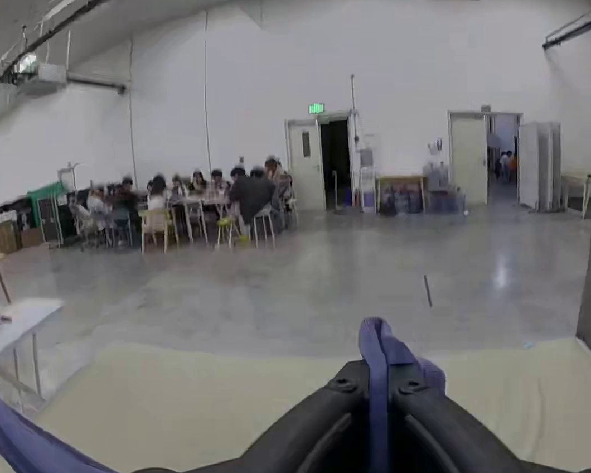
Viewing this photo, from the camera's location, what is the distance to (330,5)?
5.946 m

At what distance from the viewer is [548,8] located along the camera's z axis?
4428 mm

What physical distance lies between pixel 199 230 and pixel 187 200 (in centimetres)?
68.3

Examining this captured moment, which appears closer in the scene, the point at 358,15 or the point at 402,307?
the point at 402,307

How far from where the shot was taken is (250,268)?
3877 mm

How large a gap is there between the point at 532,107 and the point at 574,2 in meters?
3.361

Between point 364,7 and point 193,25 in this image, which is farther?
point 193,25

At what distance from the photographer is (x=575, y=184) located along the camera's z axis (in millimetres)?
4924

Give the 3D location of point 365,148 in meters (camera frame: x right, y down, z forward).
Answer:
(1.450, -1.908, 6.527)

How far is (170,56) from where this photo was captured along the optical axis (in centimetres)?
716.5

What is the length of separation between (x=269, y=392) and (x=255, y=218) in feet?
13.289

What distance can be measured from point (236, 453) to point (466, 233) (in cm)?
451.8

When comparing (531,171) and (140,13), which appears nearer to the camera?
(531,171)

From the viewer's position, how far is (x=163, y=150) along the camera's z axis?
7.780 m

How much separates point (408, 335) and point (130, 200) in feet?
17.242

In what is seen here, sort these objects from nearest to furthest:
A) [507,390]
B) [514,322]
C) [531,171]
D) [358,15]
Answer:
[507,390], [514,322], [531,171], [358,15]

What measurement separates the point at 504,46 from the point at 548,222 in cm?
421.1

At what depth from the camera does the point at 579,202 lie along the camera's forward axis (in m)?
4.921

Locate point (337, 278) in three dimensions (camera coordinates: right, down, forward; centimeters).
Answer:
(41.6, 43.0, 320.4)

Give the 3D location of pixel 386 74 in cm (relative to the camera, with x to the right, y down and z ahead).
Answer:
(178.9, -351.0, 605.8)

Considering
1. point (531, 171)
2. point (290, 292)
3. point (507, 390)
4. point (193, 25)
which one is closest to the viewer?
point (507, 390)

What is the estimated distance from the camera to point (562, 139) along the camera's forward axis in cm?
519.0

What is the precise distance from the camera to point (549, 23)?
14.942ft
